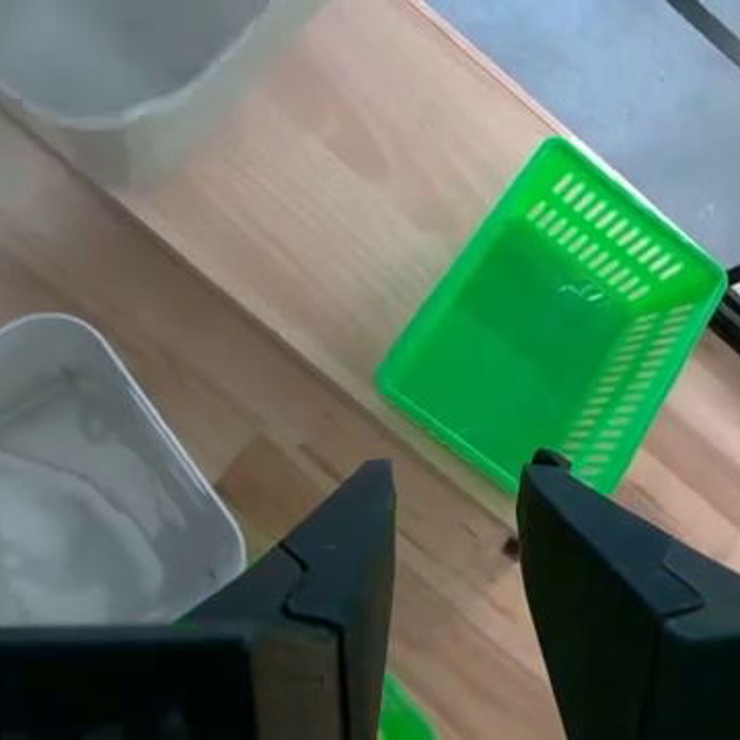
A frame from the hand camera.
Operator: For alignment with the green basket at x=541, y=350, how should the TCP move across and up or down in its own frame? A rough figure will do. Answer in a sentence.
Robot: The alignment correction needed for the green basket at x=541, y=350 in the gripper's frame is 7 cm to the right and 6 cm down.
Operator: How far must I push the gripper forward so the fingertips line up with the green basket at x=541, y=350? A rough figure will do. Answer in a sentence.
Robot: For the fingertips to be even with the green basket at x=541, y=350, the arm must advance 26 cm.
